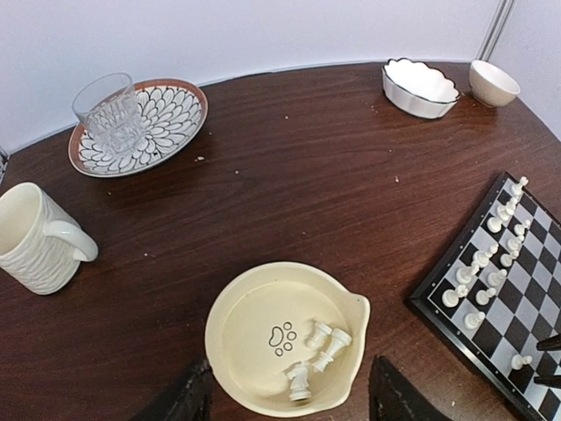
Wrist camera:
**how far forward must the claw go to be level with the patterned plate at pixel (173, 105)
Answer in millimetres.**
about 370 millimetres

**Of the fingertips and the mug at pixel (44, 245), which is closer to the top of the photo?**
the mug at pixel (44, 245)

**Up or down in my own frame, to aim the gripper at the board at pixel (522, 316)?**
down

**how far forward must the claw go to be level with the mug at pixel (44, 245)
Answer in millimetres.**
about 121 millimetres

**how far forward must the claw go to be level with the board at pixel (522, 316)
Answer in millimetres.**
about 117 millimetres

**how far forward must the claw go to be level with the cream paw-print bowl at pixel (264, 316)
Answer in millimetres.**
about 129 millimetres

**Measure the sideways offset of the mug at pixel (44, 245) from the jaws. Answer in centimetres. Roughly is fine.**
left by 24 centimetres

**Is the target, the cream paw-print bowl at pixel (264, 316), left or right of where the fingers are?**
left

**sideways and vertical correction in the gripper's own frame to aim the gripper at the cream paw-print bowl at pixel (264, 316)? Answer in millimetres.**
left by 24 millimetres and down by 95 millimetres

